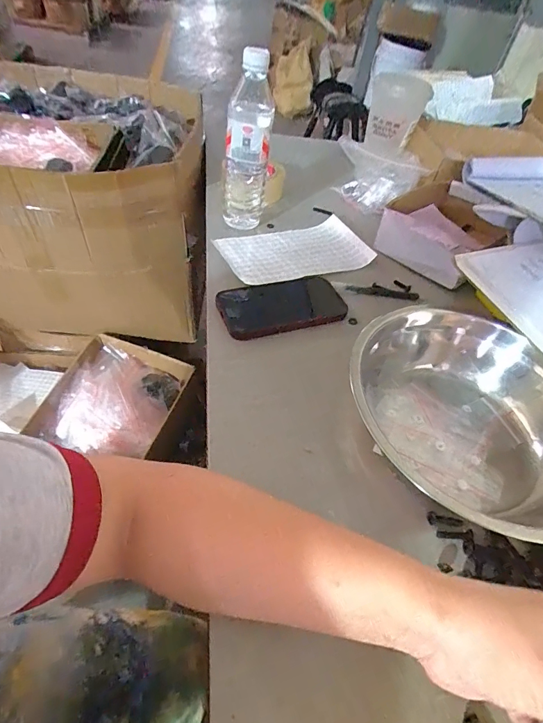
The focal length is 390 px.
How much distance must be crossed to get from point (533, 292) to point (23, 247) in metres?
0.75

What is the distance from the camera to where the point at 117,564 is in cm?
26.4

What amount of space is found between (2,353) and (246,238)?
0.70m

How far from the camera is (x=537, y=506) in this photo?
0.35 metres

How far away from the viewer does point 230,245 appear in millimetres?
589

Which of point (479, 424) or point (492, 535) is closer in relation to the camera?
point (492, 535)

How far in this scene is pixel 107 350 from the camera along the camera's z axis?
87.4 centimetres

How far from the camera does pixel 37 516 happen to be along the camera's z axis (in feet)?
0.73

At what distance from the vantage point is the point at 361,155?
714 mm

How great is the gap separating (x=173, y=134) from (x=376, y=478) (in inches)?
28.91

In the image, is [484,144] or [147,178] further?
[484,144]

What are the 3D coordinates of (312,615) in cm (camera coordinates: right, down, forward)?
(2.5, 15.2, 23.4)

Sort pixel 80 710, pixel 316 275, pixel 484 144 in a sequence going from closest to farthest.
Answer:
pixel 80 710 < pixel 316 275 < pixel 484 144

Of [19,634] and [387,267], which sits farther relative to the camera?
[387,267]

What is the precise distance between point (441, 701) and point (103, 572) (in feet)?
0.81

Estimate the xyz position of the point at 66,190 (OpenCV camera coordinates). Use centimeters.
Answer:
(-30.0, -25.1, 57.4)

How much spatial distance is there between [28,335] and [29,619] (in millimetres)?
677

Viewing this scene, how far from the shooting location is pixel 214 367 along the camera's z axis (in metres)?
0.44

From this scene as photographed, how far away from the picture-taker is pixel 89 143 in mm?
757

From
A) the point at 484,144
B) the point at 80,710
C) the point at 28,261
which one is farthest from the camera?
the point at 484,144

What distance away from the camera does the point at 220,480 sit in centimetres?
28.2

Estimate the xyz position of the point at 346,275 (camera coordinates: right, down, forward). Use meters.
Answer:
(0.112, -0.128, 0.585)

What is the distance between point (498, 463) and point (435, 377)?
0.11m
